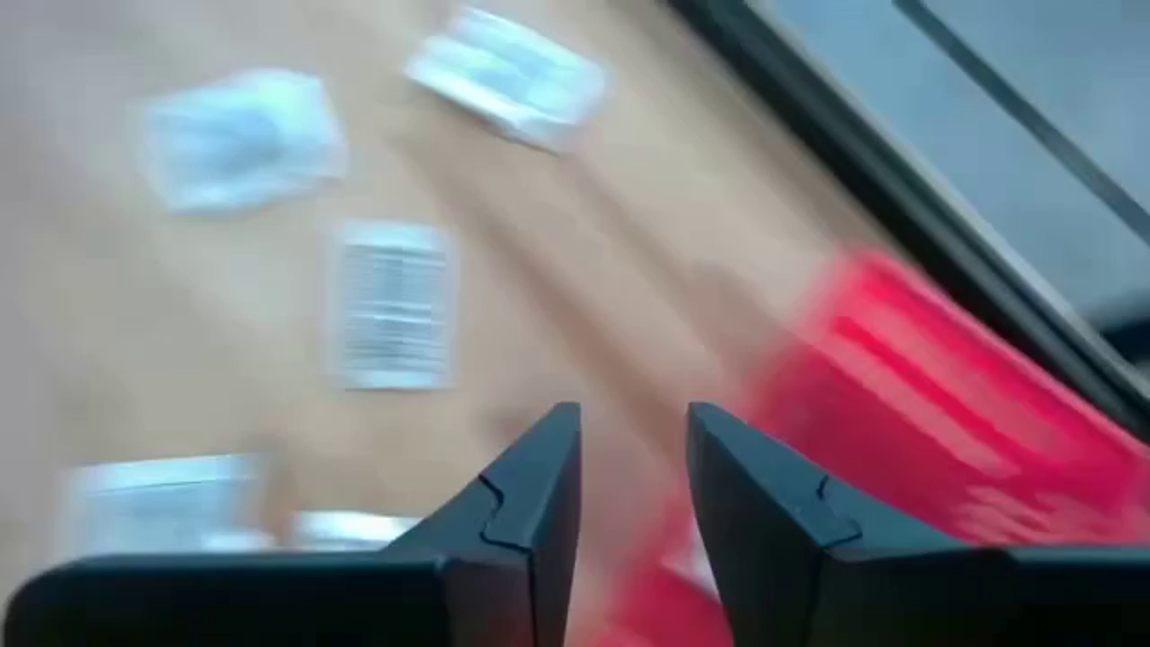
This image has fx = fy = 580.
If this photo were printed across a two-page spread, which page would the small packet at <398, 281> be on, right or left?
left
If fog creeps into the image from the top edge, which of the small packet at <398, 281> or the white printed packet at <489, 63> is swallowed first?
the white printed packet
Should someone behind the camera, looking the same way, grab the small packet at <398, 281> with their right or left hand to avoid reaching across their body?
left
